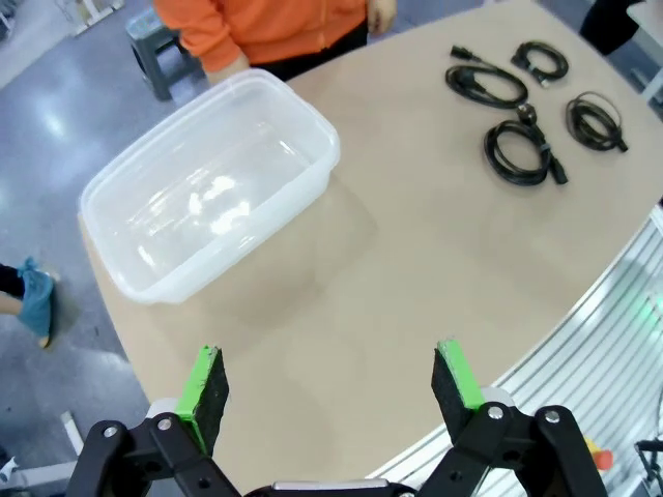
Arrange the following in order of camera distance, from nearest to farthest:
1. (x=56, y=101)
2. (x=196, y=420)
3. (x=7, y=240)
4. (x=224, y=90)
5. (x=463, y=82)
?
(x=196, y=420), (x=224, y=90), (x=463, y=82), (x=7, y=240), (x=56, y=101)

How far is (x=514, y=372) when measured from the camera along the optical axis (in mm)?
599

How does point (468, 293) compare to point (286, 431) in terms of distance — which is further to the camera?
point (468, 293)

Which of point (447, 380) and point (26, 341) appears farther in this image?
point (26, 341)

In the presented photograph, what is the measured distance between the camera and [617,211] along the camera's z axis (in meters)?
0.54

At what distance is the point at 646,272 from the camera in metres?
0.65

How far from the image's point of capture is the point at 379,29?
83.5 cm

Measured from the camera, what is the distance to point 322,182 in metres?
0.51

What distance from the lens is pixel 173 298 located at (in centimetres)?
46.7

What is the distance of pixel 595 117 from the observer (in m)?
0.60

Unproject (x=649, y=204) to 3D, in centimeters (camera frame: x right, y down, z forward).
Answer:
(62.7, -10.1, 54.1)

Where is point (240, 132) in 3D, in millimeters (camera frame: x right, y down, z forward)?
(-143, -199, 569)

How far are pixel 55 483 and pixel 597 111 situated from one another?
7.632 ft

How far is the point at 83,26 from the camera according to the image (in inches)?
85.64

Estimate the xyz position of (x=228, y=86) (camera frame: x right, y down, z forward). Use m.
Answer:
(-0.148, -0.246, 0.494)

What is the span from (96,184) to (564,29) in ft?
3.55

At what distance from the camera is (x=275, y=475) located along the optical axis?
1.407 feet

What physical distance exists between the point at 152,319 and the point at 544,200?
0.64m

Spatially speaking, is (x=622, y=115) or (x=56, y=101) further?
(x=56, y=101)

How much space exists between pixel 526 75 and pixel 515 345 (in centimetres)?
54.8

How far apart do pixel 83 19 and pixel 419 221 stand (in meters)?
3.25

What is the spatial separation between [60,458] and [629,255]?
7.156 ft

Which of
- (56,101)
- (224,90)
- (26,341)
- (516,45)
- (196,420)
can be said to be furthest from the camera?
(56,101)
